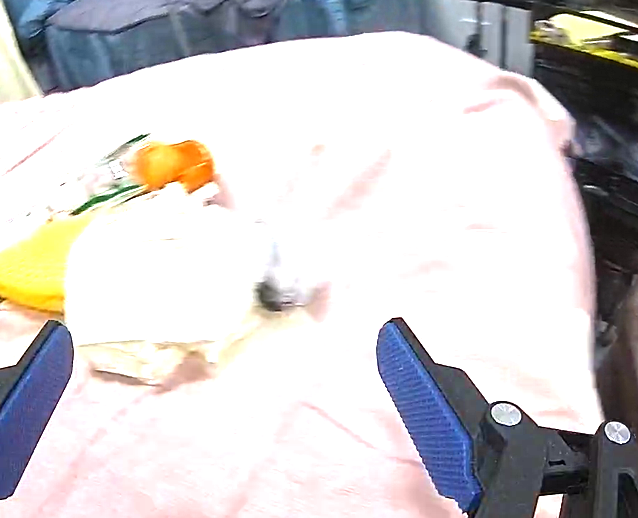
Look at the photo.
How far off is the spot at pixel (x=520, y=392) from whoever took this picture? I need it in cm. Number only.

17.0

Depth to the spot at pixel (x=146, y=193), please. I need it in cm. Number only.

28.1

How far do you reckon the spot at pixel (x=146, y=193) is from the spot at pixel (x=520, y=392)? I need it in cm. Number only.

25.5

